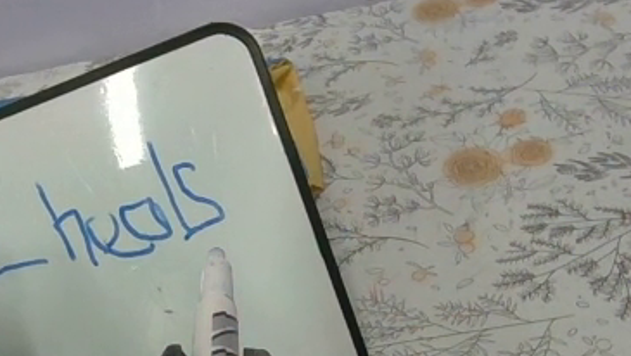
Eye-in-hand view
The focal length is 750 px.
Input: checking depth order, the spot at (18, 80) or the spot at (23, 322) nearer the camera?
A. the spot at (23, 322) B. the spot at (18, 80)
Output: A
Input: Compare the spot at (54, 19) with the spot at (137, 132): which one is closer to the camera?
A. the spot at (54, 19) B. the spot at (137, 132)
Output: B
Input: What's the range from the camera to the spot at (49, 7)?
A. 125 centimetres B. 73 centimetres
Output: B
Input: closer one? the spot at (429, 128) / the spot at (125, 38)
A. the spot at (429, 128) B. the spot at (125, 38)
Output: A
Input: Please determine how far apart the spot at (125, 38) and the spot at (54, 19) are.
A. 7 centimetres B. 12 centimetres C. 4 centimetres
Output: A
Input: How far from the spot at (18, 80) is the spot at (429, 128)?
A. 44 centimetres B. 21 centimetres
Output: A
